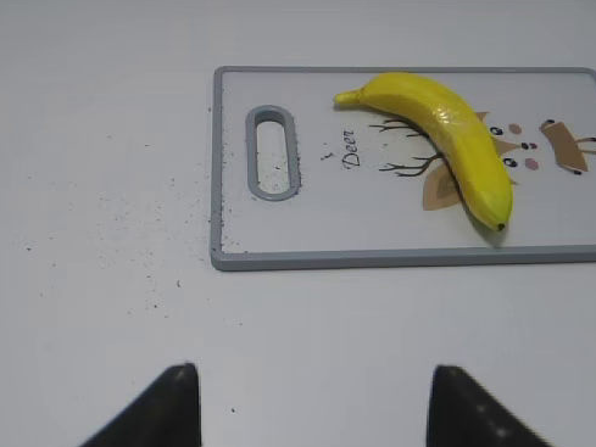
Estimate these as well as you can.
If the hand sits mid-frame, which side of it, left or right, has less room to spare because of the banana?
A. left B. right
B. right
Hit the banana sideways toward the farthest side edge of the frame. Which way is that, right or left?
A. left B. right
A. left
